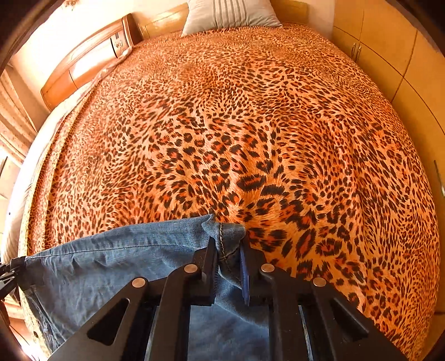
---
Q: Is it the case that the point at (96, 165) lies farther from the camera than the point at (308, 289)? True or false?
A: True.
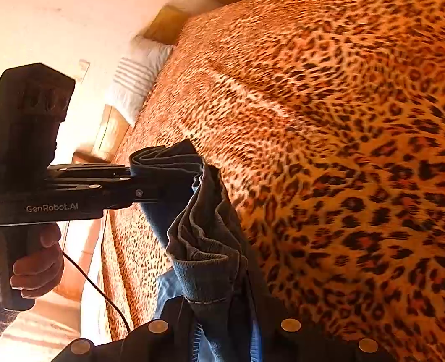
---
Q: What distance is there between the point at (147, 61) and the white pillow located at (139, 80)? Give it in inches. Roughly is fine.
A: 5 inches.
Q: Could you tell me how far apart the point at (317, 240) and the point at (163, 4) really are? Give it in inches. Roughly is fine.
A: 68 inches.
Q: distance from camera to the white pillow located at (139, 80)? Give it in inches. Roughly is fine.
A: 53 inches.
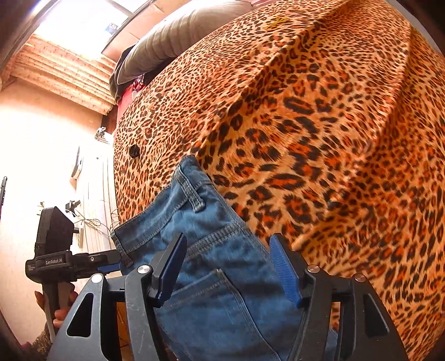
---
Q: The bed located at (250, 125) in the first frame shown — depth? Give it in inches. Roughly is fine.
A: 9 inches.
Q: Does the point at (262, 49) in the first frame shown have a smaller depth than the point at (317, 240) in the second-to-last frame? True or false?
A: False.
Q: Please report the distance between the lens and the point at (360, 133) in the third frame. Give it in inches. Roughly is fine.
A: 5 inches.
